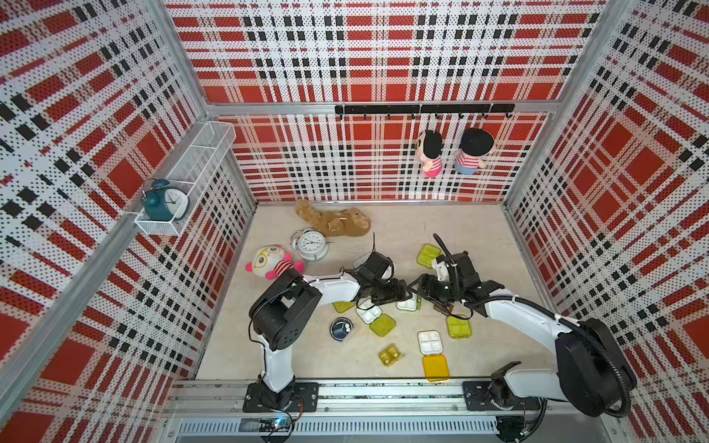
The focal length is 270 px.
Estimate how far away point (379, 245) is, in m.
1.093
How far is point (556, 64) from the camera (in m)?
0.831
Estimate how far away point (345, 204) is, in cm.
128.9
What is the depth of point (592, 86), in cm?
80.9
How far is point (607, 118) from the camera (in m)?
0.759
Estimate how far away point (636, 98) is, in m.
0.678
